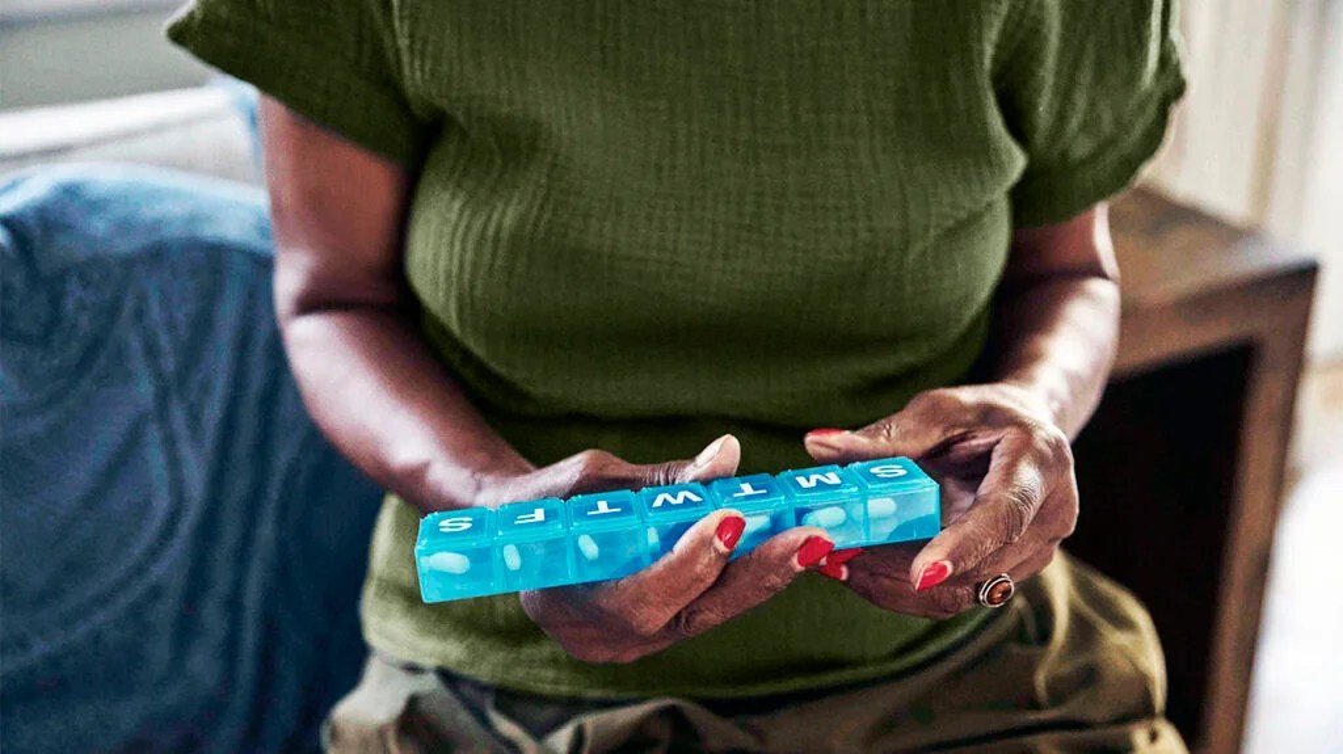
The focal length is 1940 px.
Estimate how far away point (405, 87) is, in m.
0.82
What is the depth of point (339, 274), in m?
0.88
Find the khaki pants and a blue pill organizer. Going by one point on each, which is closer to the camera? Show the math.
Khaki pants: at (930, 706), depth: about 87.1 cm
Blue pill organizer: at (661, 522), depth: about 69.4 cm
Depths: 69.4 < 87.1
Answer: blue pill organizer
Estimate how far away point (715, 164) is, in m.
0.81
